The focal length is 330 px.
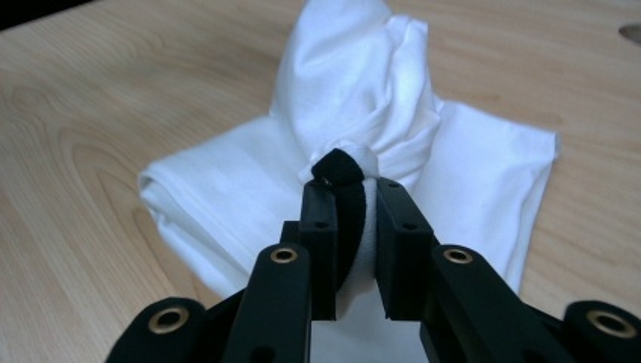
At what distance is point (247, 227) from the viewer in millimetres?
143

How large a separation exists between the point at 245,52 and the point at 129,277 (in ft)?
0.738

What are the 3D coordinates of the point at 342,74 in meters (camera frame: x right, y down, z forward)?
(0.011, -0.051, 0.158)

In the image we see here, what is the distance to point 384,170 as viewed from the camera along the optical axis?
0.138 m

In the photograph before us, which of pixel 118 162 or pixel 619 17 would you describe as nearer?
pixel 118 162

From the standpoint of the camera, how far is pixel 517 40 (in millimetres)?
292

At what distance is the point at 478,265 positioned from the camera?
0.066 m

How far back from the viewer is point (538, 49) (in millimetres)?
280

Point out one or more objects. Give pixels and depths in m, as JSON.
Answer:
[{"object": "folded white cloth", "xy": [356, 83], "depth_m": 0.154}]

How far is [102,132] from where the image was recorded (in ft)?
0.778

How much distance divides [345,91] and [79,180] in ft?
0.578

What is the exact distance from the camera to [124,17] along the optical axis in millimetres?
384

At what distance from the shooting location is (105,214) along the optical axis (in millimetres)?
185

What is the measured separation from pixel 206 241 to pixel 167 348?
0.106m

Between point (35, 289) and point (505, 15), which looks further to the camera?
point (505, 15)

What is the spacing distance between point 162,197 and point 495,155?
183 millimetres

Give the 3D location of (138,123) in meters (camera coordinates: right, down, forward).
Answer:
(-0.134, -0.043, 0.242)
